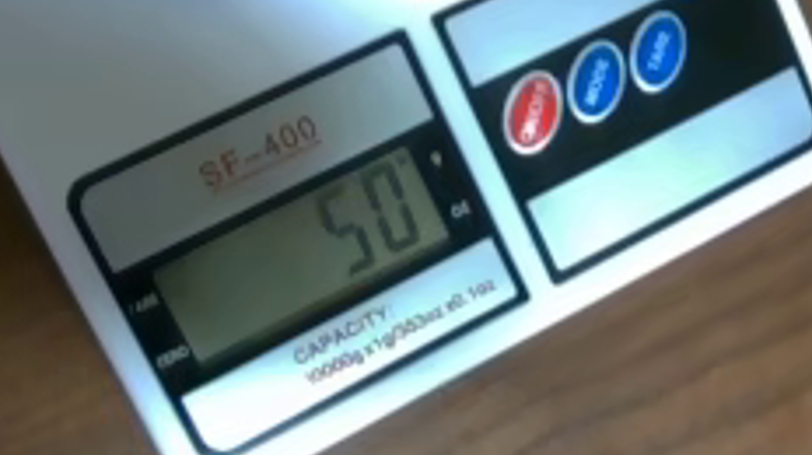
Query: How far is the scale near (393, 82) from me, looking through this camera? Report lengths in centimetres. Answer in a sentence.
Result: Relative to the camera, the scale near (393, 82) sits at a depth of 20.7 centimetres.
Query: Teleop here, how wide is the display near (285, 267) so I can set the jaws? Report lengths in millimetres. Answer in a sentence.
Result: To grasp the display near (285, 267), the gripper must open about 20 millimetres.
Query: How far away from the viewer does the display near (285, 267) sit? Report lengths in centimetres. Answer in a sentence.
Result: The display near (285, 267) appears at a camera distance of 20.4 centimetres.
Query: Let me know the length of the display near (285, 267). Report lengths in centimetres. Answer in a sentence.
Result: The estimated length of the display near (285, 267) is 5.0 centimetres.
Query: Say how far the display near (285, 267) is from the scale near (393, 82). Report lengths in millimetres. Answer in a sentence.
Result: distance from the display near (285, 267) to the scale near (393, 82) is roughly 39 millimetres
